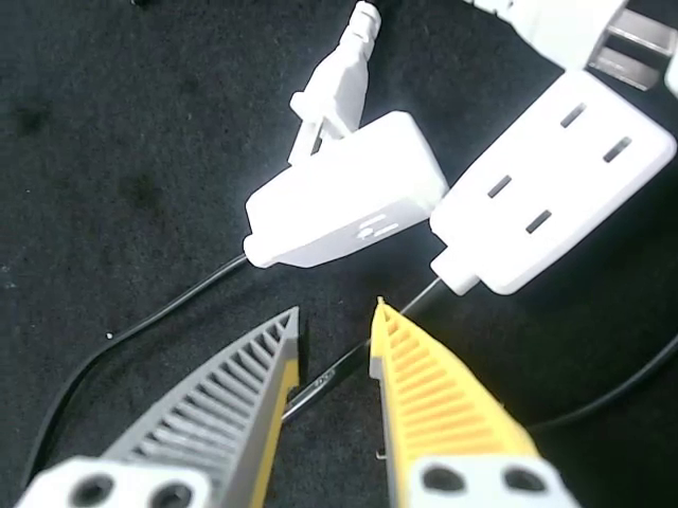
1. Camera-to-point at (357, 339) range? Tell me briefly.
Depth: 14.1 centimetres.
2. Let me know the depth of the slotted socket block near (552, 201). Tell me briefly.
11.0 centimetres from the camera.
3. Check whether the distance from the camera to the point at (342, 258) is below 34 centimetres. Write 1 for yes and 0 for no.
1
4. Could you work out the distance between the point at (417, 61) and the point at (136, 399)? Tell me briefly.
14.1 centimetres
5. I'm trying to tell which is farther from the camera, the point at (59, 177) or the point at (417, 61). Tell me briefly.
The point at (59, 177), it's more distant.
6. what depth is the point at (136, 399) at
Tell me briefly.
Looks like 16.3 centimetres.
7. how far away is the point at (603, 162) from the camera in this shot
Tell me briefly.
10.7 centimetres or so.
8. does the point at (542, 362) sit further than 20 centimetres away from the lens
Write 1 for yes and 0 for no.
0
